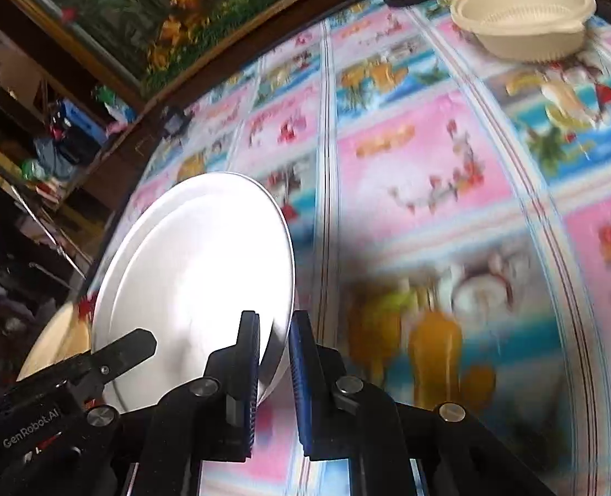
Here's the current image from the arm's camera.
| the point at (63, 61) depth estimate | 123.9 centimeters. |
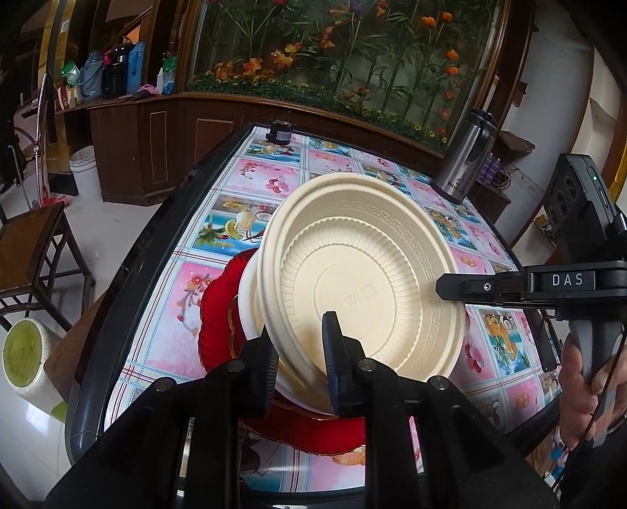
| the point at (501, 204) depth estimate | 134.4 centimeters. |
